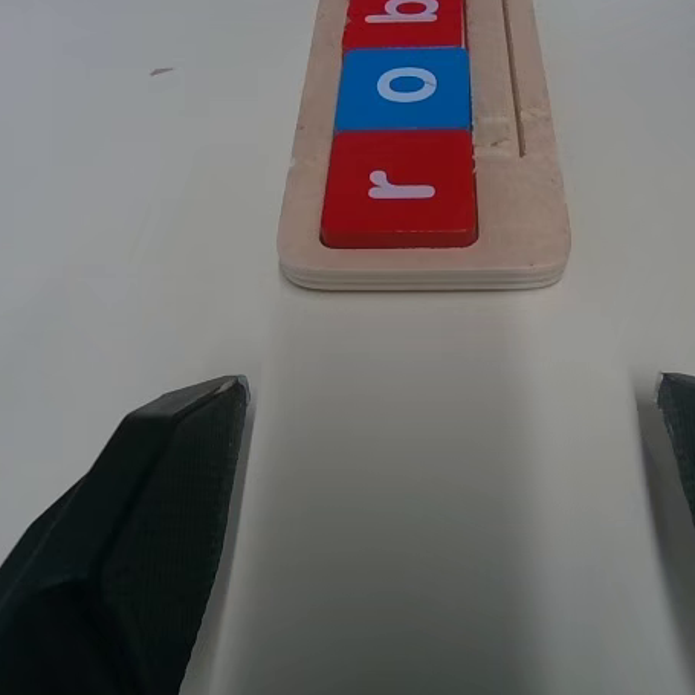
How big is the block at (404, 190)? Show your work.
Actual size ≈ 3.1 cm
Edges: (326, 190), (474, 190)
Size in pixels = 474 - 326 = 148 px
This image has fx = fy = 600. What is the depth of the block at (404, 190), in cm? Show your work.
Depth = focal length * actual size / size in pixels = 600 * 3.1 / 148 = 12.6 cm
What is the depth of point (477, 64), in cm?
15.2
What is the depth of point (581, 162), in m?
0.14
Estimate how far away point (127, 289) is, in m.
0.13
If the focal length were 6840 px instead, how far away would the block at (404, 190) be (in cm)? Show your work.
Depth = focal length * actual size / size in pixels = 6840 * 3.1 / 148 = 143.3 cm
